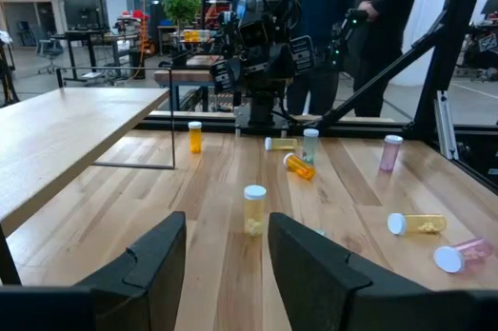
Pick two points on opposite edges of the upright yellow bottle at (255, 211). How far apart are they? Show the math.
True size: about 6.5 cm
Edges: (255, 184), (255, 235)
Size in pixels = 235 - 184 = 51 px
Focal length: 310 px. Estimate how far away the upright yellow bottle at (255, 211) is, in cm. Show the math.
Distance from the camera = focal length * true size / size in pixels = 310 * 6.5 / 51 = 39.5 cm
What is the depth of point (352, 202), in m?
0.46
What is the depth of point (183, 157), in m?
0.61
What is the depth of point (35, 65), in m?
4.56
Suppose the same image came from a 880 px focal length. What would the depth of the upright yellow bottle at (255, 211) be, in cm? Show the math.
Distance from the camera = focal length * true size / size in pixels = 880 * 6.5 / 51 = 112.2 cm
